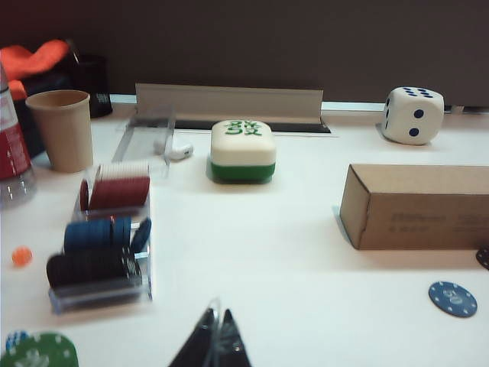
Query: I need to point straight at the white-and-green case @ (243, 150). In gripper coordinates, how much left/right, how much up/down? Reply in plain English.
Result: Shift 0.4 cm to the left and 9.6 cm down.
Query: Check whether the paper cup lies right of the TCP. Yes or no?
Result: No.
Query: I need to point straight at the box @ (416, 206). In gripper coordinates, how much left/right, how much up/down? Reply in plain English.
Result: To center the box @ (416, 206) on the tool axis, the gripper moves 16.6 cm to the right and 10.2 cm down.
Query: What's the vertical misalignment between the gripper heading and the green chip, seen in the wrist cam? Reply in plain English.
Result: Jog 13.6 cm down.
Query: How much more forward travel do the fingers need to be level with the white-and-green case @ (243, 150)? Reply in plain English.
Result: Approximately 34.1 cm.
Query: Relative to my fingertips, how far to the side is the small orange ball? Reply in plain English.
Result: Close to 20.3 cm to the left.
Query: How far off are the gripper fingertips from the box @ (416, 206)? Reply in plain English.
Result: Distance is 29.4 cm.
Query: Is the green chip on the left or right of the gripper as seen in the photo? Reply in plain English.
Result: The green chip? left.
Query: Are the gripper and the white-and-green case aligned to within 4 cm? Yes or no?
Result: No.
